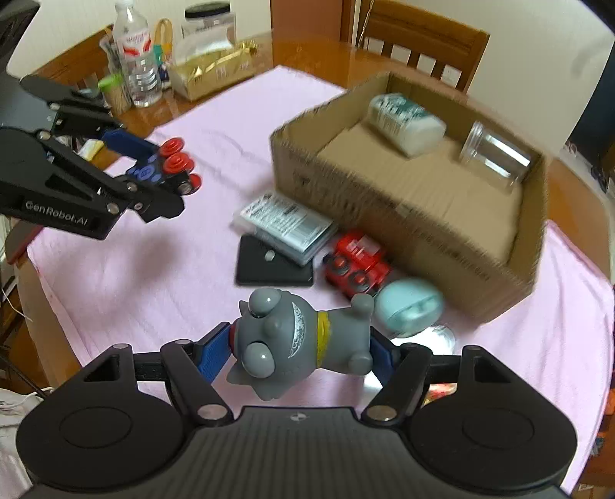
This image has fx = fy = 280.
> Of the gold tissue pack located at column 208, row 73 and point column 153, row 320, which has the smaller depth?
point column 153, row 320
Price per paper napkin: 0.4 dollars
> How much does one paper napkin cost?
0.4 dollars
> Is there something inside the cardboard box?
Yes, there is.
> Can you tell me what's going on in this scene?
A black gripper is at a grey toy animal above a table covered with a pink cloth. An open cardboard box and several small objects sit nearby, and another black robot arm reaches in from the left. Bottles, jars and wooden chairs are around the far side of the table.
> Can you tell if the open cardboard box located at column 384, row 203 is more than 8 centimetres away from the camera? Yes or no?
yes
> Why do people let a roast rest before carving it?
Resting helps the meat hold on to its juices when it is cut.
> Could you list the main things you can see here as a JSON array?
["robot arm", "black gripper", "grey toy animal", "open cardboard box", "wooden table", "pink tablecloth", "clear bottle", "jar", "wooden chair"]
